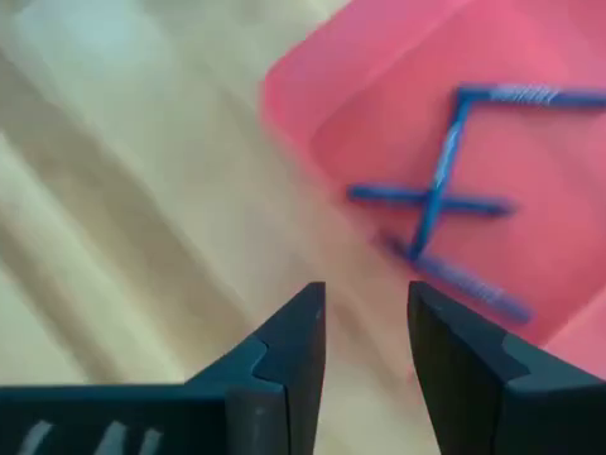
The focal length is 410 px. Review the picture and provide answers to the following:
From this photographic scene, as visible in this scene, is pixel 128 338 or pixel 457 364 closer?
pixel 457 364

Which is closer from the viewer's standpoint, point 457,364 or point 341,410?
point 457,364

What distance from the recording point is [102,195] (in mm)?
234

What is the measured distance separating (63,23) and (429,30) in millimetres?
208

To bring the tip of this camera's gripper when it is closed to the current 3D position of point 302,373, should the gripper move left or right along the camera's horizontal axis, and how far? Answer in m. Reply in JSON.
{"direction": "left", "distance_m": 0.019}

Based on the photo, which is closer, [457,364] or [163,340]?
[457,364]

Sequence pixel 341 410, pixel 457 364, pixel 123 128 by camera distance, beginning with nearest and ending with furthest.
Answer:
pixel 457 364 < pixel 341 410 < pixel 123 128

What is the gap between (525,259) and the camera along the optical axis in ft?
0.680

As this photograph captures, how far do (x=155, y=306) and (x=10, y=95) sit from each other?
0.147m

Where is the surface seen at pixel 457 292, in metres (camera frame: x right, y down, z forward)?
(0.081, 0.034, 0.210)

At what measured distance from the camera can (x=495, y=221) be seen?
0.210m

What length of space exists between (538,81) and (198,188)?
19.4cm

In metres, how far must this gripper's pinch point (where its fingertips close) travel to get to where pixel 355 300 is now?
0.110

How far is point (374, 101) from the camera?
8.74 inches

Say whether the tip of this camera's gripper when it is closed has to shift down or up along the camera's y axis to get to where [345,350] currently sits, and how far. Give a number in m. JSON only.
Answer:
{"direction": "down", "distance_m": 0.045}

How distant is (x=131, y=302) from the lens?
8.93 inches

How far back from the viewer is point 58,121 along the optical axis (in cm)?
24.0

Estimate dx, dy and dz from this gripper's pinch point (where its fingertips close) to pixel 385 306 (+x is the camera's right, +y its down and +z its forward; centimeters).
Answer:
(2.5, 2.3, 10.6)

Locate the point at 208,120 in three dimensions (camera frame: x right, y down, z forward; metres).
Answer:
(-0.052, -0.059, 0.231)

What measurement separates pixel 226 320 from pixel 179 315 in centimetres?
2.5

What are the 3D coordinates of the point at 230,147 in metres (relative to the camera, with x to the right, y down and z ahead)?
(-0.039, -0.044, 0.229)

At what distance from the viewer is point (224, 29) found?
0.235m

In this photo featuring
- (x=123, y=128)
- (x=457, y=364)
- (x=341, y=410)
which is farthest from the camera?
(x=123, y=128)

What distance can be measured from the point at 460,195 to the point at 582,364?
0.108m

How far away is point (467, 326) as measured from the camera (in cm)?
7.6

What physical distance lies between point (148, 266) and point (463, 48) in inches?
8.22

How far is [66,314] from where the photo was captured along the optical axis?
230 millimetres
